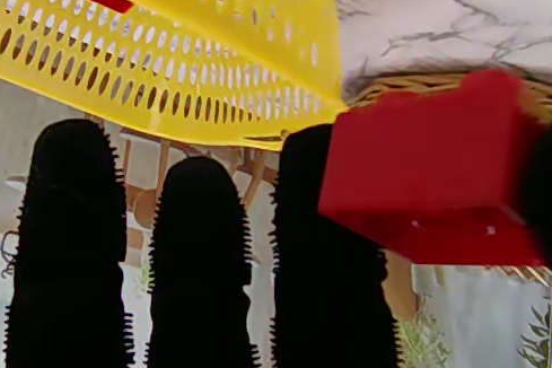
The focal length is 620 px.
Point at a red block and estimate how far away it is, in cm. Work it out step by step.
Location: (428, 149)
Edge pixels: (327, 167), (523, 167)
Apparent span = 523 - 327 = 196 px
Real span ~ 2.8 cm
Depth = focal length * real span / apparent span = 620 * 2.8 / 196 = 8.9 cm
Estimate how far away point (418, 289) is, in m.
1.172
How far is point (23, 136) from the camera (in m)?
0.683
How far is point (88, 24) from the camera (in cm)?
31.0
